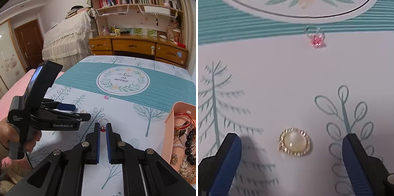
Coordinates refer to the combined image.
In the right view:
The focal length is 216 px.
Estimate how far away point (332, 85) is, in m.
0.15
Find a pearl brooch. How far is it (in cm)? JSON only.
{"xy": [295, 142], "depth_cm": 13.0}
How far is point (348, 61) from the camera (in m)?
0.17
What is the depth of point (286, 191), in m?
0.12
